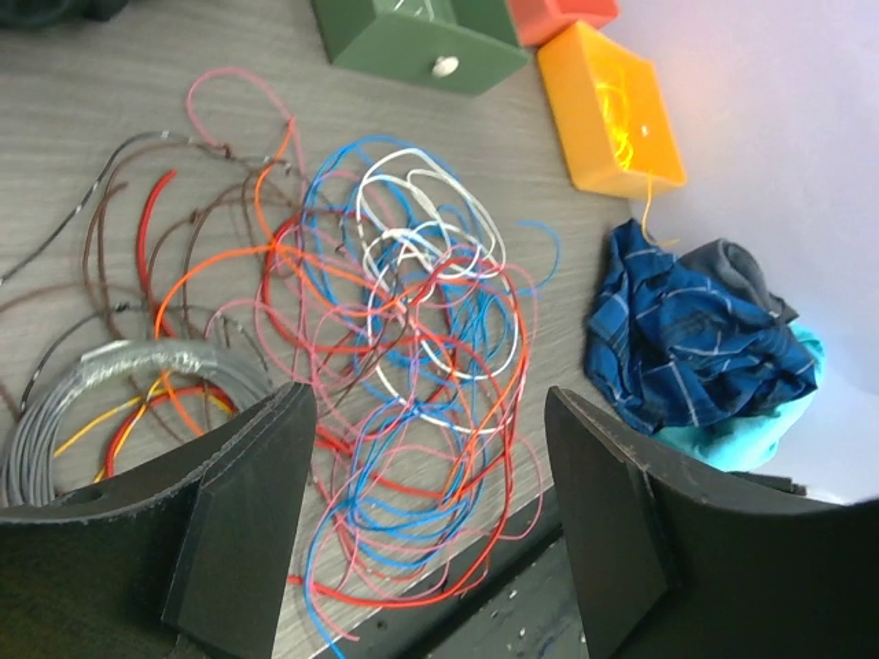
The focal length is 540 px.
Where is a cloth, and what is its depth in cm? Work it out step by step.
Location: (681, 353)
Endpoints: (597, 298), (764, 414)
Span in the image = √((764 - 597)² + (414 - 298)²) = 203 px
Real span ≈ 22.4 cm
Distance from the camera = focal length × real span / span in the image = 540 × 22.4 / 203 = 59.6 cm
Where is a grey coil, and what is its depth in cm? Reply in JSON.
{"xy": [25, 477], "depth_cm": 20.5}
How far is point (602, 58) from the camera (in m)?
0.693
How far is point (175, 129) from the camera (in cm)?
29.5
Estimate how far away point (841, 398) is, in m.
0.660
